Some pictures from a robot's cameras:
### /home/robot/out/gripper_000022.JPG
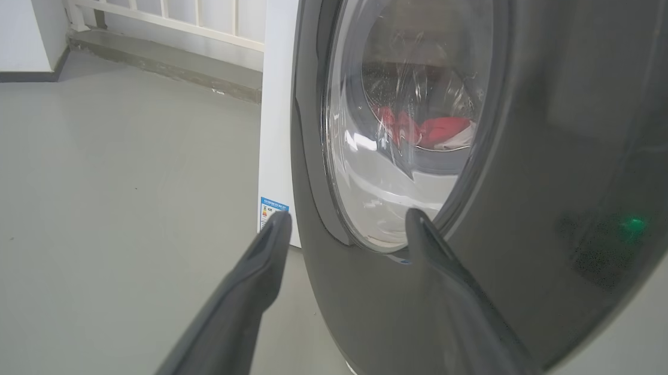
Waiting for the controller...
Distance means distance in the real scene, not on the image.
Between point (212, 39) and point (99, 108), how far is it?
19.1 in

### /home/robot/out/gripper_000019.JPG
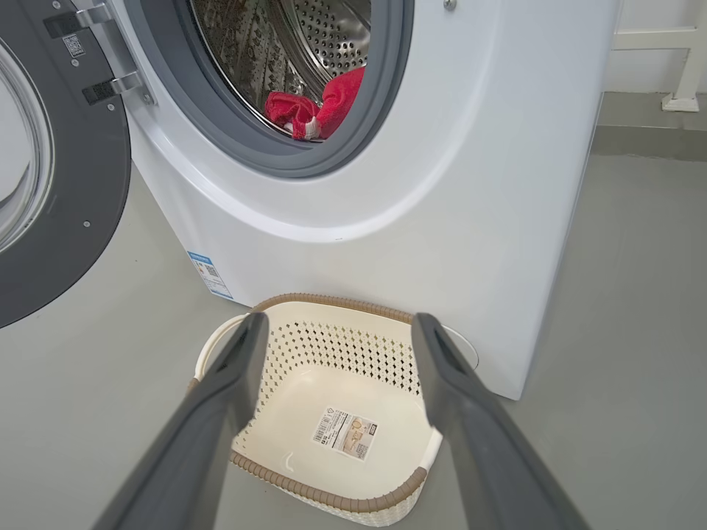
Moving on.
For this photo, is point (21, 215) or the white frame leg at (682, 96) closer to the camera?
point (21, 215)

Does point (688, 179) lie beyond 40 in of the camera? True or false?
false

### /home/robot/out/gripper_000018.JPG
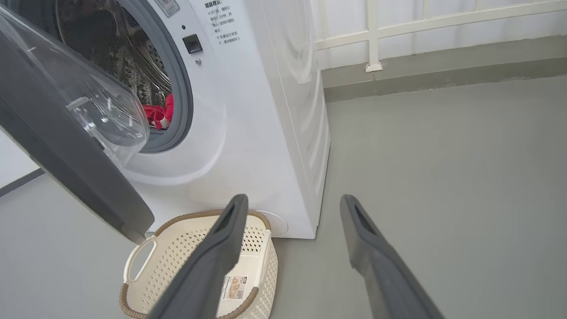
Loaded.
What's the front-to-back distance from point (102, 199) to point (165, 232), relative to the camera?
12.9 in

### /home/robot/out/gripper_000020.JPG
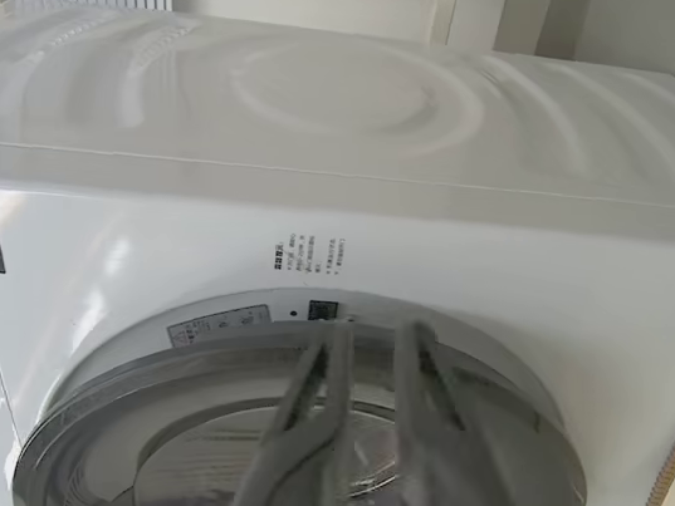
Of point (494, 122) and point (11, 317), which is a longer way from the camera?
point (494, 122)

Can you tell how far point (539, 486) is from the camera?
18.8 in

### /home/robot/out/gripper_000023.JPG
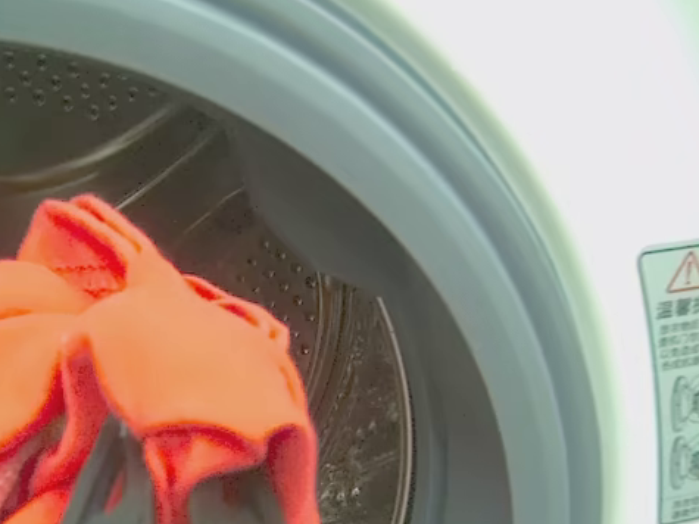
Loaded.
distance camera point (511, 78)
6.2 in

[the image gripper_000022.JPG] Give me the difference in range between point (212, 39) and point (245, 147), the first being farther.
7.1 in

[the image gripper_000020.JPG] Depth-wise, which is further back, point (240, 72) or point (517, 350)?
point (240, 72)

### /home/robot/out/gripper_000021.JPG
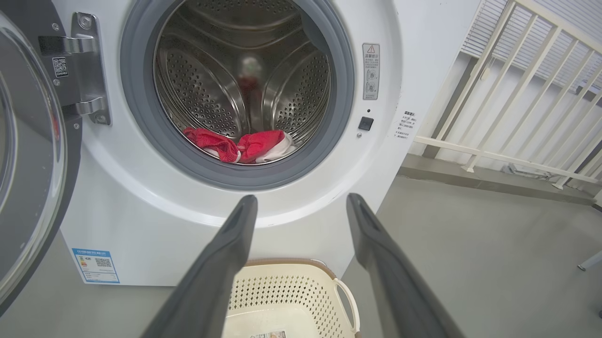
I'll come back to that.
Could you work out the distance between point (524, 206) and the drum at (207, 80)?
70.9 in

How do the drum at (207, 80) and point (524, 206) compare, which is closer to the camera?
the drum at (207, 80)

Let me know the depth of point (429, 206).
43.6 in

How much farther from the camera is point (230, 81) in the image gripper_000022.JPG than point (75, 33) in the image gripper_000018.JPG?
24.9 in

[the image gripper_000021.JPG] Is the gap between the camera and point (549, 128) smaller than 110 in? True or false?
true

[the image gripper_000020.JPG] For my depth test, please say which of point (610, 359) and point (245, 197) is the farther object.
point (610, 359)

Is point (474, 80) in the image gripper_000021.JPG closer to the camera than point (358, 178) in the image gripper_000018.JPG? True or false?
false

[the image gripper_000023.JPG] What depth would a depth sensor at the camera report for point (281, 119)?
5.4 in

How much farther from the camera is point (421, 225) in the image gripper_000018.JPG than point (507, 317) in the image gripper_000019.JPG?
5.1 in

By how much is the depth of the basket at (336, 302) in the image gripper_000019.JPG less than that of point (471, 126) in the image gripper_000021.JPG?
32.5 in

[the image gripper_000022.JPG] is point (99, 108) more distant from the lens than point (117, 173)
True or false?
true

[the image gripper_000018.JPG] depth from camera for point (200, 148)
17.4 in

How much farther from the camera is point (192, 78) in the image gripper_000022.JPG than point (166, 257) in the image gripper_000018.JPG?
24.7 in

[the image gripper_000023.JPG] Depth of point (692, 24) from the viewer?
6.6 in

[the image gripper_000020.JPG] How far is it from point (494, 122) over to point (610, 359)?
8.7 in

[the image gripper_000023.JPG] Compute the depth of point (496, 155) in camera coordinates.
6.3 in

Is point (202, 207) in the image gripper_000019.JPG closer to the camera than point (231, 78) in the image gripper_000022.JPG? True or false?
true

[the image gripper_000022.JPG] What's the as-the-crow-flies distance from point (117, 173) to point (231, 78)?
21.2 in

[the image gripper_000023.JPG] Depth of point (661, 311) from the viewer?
7.3 in

